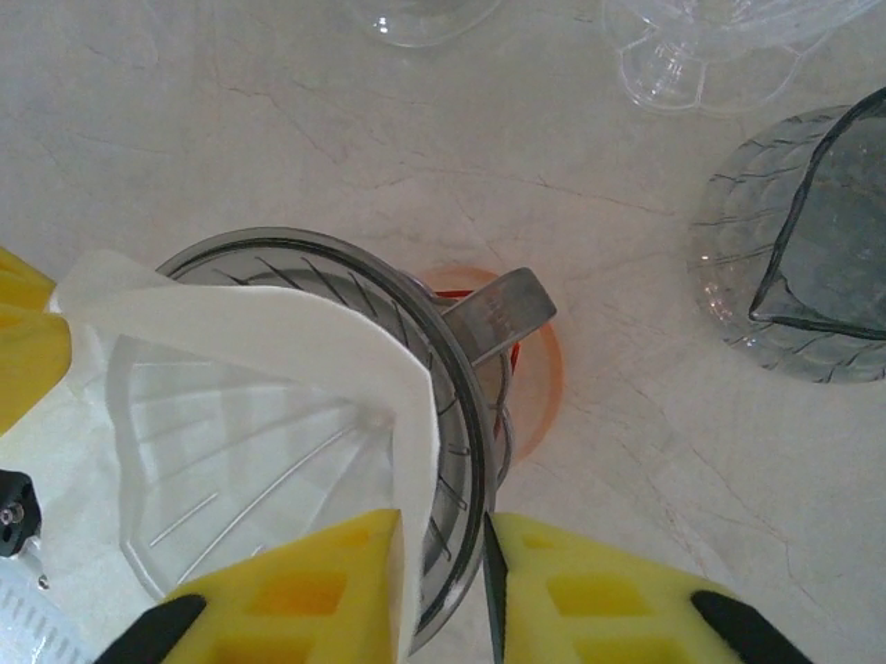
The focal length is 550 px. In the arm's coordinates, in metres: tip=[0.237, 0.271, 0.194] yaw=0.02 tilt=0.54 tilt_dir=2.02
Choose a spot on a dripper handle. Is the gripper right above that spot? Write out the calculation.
Dripper handle: at (499, 307)
Going straight down, the gripper lands at: (469, 504)
Offset right in the image ≈ 0.006 m
Offset up in the image ≈ 0.041 m
Image right, in the arm's axes = (cos(yaw), sin(yaw)) = (cos(0.02), sin(0.02)) = (1.000, 0.020)
Image up, in the arm's axes = (-sin(yaw), cos(yaw)) = (-0.020, 1.000)
Move = offset right × image right + offset up × image up = 0.006 × (1.000, 0.020) + 0.041 × (-0.020, 1.000) = (0.005, 0.041) m
New position = tip + move = (0.237, 0.271) + (0.005, 0.041) = (0.242, 0.312) m
Distance to move = √(0.005² + 0.041²) = 0.041 m
Lined up (within 0.02 m)? 0.041 ≥ 0.02, so no
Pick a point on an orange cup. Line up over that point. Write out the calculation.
Orange cup: at (537, 372)
Going straight down, the gripper lands at: (469, 504)
Offset right in the image ≈ 0.002 m
Offset up in the image ≈ 0.020 m
Image right, in the arm's axes = (cos(yaw), sin(yaw)) = (cos(0.02), sin(0.02)) = (1.000, 0.020)
Image up, in the arm's axes = (-sin(yaw), cos(yaw)) = (-0.020, 1.000)
Move = offset right × image right + offset up × image up = 0.002 × (1.000, 0.020) + 0.020 × (-0.020, 1.000) = (0.002, 0.020) m
New position = tip + move = (0.237, 0.271) + (0.002, 0.020) = (0.239, 0.291) m
Distance to move = √(0.002² + 0.020²) = 0.02010 m
Lined up already (within 0.02 m)? 0.02010 ≥ 0.02, so no
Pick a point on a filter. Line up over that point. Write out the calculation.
Filter: at (263, 346)
Going straight down, the gripper lands at: (469, 504)
Offset right in the image ≈ -0.044 m
Offset up in the image ≈ 0.034 m
Image right, in the arm's axes = (cos(yaw), sin(yaw)) = (cos(0.02), sin(0.02)) = (1.000, 0.020)
Image up, in the arm's axes = (-sin(yaw), cos(yaw)) = (-0.020, 1.000)
Move = offset right × image right + offset up × image up = -0.044 × (1.000, 0.020) + 0.034 × (-0.020, 1.000) = (-0.045, 0.033) m
New position = tip + move = (0.237, 0.271) + (-0.045, 0.033) = (0.192, 0.304) m
Distance to move = √((-0.045)² + 0.033²) = 0.056 m
Lined up already (within 0.02 m)? 0.056 ≥ 0.02, so no
